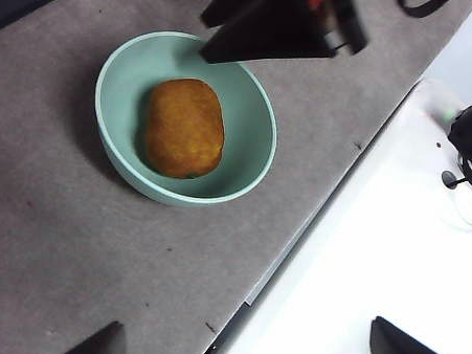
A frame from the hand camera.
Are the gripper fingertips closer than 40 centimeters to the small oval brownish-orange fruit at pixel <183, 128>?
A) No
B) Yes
B) Yes
